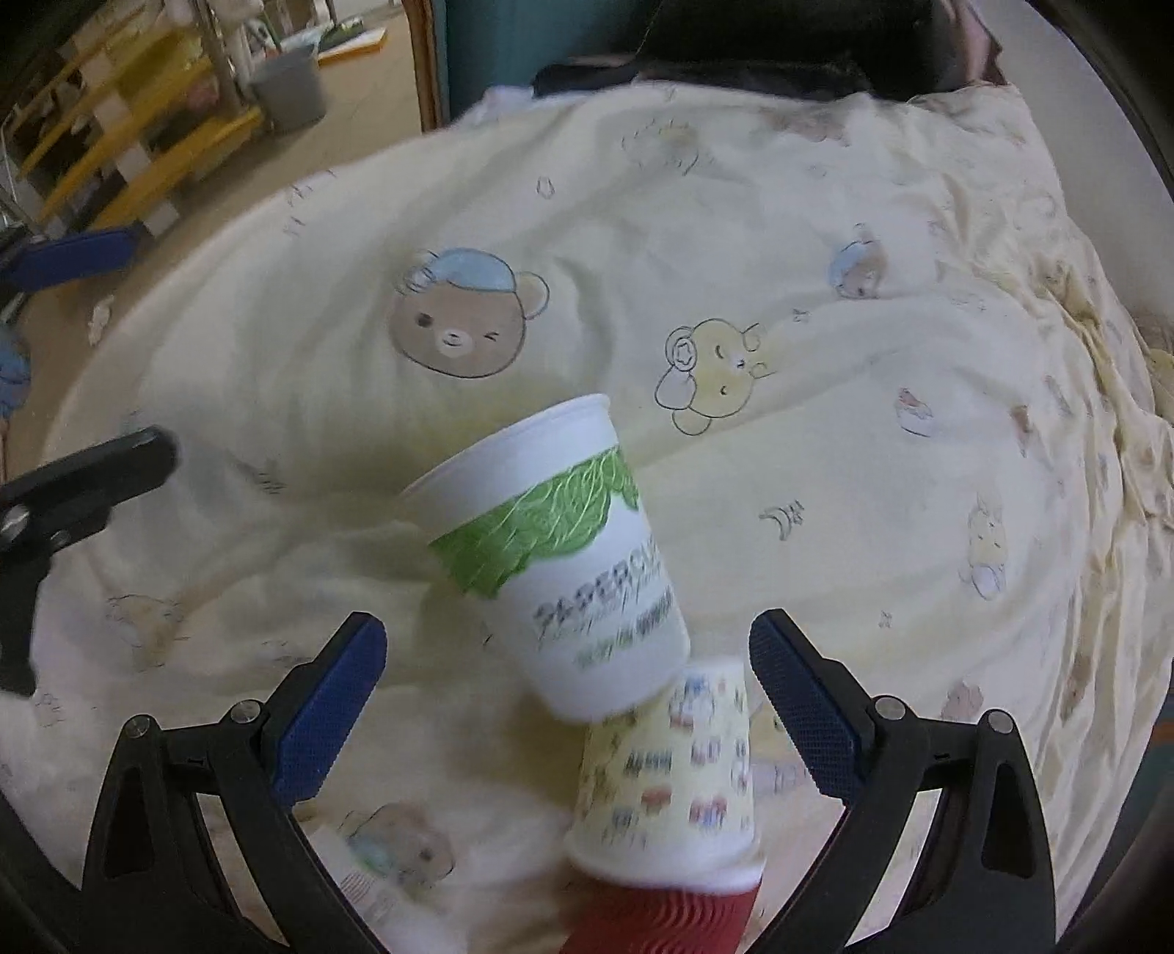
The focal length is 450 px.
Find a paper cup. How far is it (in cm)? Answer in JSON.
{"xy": [536, 521], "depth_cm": 10.8}
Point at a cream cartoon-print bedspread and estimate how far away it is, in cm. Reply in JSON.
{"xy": [858, 343], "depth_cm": 18.3}
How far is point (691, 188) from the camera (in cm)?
16.3
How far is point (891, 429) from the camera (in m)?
0.182
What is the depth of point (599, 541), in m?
0.112
